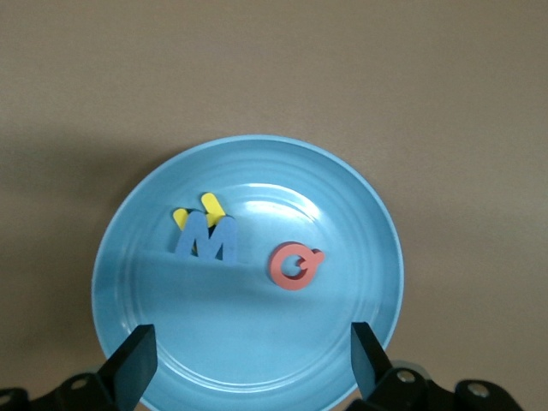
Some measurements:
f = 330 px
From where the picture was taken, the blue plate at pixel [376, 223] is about 224 mm away.
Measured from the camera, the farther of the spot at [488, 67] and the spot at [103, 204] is the spot at [488, 67].
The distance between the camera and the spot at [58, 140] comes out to 200 mm.
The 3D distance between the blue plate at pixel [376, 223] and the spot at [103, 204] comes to 178 mm.
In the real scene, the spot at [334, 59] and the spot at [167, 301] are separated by 198 mm, point to point.
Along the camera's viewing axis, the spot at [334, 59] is 225 mm out.
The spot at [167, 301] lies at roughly 217 mm from the camera.
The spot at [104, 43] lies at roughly 198 mm from the camera.
